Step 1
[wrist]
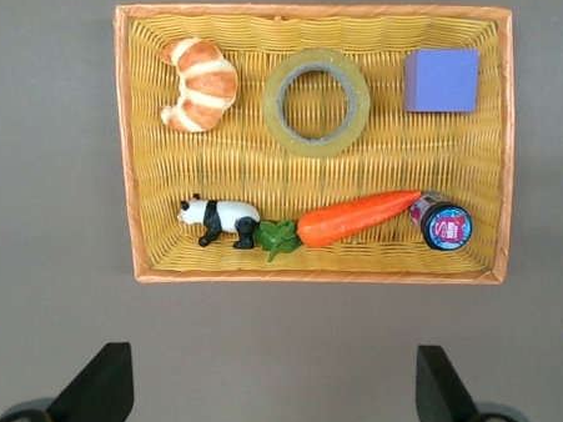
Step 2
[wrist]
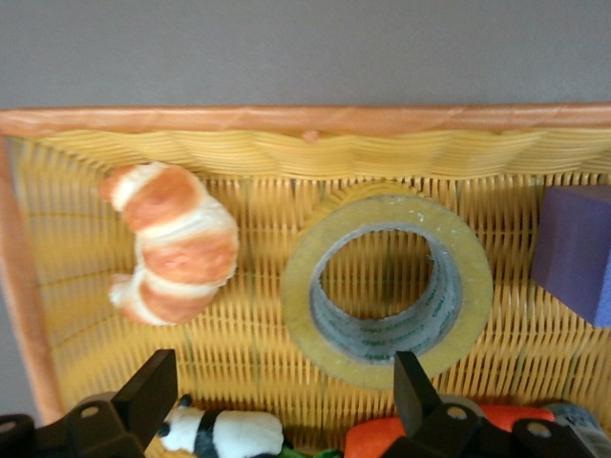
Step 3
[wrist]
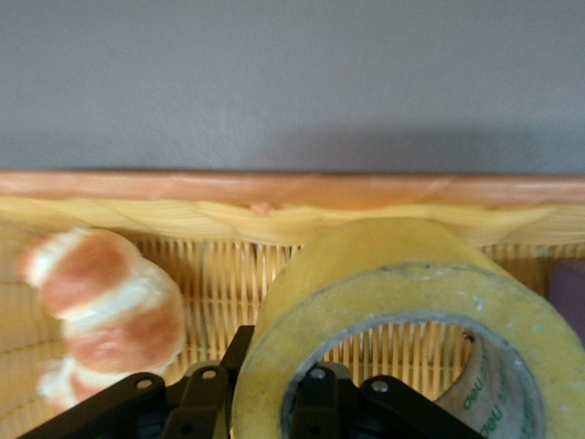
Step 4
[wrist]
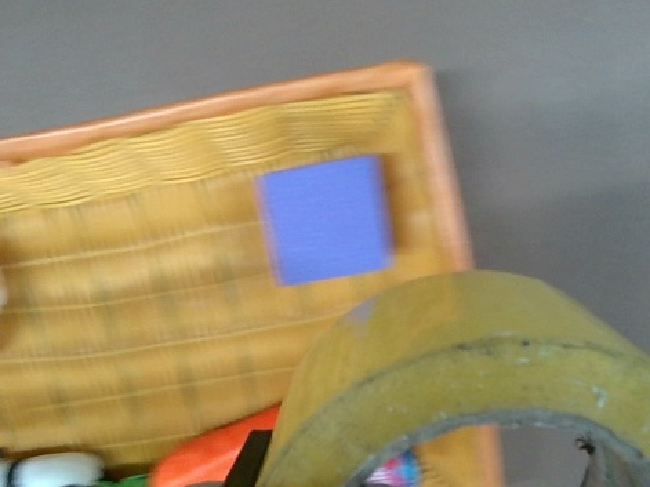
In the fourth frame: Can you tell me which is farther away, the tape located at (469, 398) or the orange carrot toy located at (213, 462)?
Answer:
My answer is the orange carrot toy.
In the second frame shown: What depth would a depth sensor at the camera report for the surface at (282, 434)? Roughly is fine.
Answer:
Approximately 274 millimeters.
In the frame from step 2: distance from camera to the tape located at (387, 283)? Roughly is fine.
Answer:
Estimated at 244 millimeters.
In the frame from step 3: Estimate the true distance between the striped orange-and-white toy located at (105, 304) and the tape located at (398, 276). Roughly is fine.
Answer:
It's about 130 millimeters.
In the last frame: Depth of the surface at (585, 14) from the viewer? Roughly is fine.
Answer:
That's 325 millimeters.
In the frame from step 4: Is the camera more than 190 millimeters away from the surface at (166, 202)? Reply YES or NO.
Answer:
YES.
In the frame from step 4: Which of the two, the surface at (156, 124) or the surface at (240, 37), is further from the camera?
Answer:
The surface at (240, 37) is further away.
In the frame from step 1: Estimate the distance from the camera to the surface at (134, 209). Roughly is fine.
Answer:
About 512 millimeters.
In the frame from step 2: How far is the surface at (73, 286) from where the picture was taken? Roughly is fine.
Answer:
That's 218 millimeters.
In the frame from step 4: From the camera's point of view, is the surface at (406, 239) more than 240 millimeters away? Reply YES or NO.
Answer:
YES.
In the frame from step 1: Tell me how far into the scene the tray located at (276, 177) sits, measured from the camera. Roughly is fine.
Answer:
I'd say 555 millimeters.
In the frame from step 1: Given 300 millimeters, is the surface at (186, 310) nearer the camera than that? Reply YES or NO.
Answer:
NO.
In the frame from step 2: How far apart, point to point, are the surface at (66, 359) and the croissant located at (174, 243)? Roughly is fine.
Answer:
They're about 106 millimeters apart.
